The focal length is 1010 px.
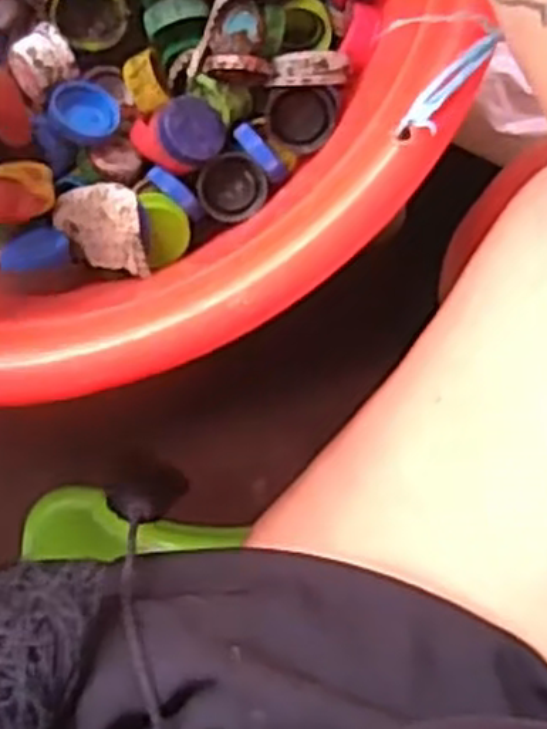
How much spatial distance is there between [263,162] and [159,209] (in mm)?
50

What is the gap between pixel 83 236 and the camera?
0.444m

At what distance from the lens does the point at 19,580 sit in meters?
0.325

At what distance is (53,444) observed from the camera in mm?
764

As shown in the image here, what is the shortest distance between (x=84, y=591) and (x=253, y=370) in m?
0.447

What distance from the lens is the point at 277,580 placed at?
35.8 cm

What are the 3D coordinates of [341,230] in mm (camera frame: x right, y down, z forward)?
(23, -46, 344)

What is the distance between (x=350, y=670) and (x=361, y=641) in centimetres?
1.1

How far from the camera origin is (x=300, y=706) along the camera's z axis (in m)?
0.305

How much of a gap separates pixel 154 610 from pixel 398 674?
3.07 inches

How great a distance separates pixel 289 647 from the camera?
0.326 m

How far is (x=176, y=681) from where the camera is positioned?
309mm

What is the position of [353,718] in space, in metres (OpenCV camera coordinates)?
(0.022, 0.098, 0.303)

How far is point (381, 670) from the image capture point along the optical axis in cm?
32.8

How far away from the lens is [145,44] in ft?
1.437

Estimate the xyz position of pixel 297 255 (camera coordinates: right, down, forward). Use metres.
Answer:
(0.008, -0.038, 0.342)
